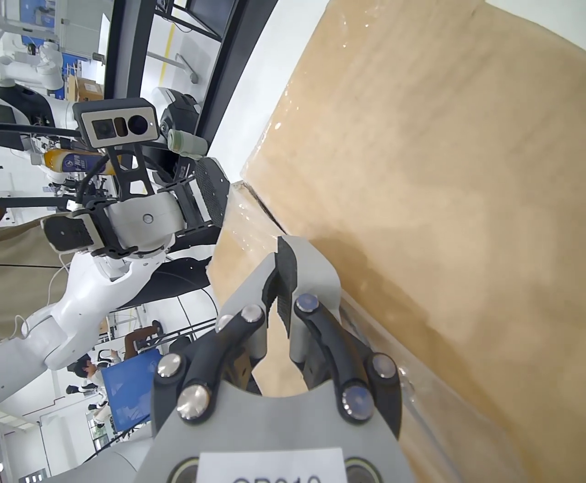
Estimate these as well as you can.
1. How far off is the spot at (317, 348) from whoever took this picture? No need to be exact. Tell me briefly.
Estimated at 3 inches.
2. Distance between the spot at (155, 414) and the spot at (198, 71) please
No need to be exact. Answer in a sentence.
They're about 81 inches apart.
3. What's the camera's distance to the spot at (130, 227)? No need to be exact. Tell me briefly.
7 inches.
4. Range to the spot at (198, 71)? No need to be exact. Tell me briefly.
Estimated at 61 inches.
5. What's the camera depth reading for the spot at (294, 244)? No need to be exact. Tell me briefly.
4 inches or so.
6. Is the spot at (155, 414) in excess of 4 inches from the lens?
No.
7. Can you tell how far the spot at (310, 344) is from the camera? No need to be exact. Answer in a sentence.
The spot at (310, 344) sits about 3 inches away.
